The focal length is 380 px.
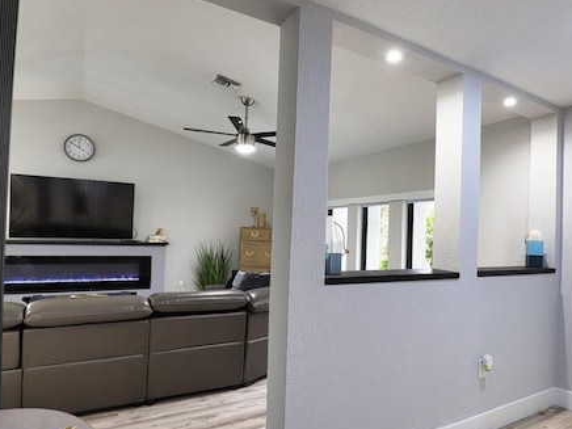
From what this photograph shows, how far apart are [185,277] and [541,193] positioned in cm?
549

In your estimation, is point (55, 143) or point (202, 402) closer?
point (202, 402)

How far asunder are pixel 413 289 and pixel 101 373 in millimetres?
2241

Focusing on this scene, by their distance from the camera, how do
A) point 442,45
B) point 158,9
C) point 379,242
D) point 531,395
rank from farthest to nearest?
point 379,242 > point 158,9 > point 531,395 > point 442,45

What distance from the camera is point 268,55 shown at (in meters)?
3.35

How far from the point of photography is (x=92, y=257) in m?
6.14

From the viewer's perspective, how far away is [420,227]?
189 inches

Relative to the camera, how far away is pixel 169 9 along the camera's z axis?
3120 millimetres

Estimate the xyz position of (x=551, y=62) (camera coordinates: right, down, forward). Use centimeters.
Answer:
(167, -95, 228)

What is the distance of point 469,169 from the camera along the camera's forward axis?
2396 mm

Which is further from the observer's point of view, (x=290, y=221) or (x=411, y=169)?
(x=411, y=169)

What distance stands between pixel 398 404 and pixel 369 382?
0.27 m

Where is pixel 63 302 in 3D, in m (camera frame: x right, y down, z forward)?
(-1.49, 0.60, 2.70)

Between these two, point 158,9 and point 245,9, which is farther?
point 158,9

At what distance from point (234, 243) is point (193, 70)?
3.71m

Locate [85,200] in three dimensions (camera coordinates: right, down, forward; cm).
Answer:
(-304, -21, 615)

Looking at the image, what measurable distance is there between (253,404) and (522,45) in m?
3.04

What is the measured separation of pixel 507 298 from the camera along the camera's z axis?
255cm

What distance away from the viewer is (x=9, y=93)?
134 cm

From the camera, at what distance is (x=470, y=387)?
2353 mm

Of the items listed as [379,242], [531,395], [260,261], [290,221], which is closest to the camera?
[290,221]

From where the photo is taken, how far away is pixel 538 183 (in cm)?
303

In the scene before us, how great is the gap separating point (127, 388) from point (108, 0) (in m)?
3.00
